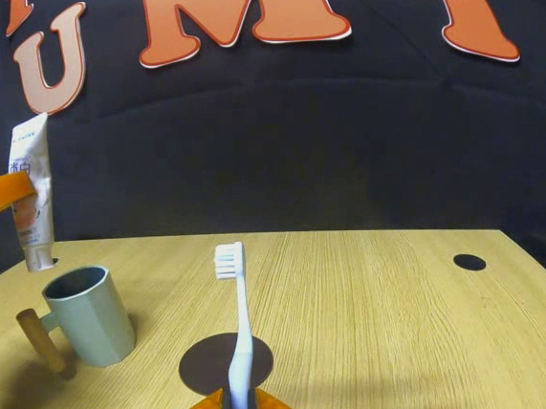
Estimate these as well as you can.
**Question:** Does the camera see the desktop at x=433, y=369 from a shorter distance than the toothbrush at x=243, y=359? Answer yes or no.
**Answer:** No.

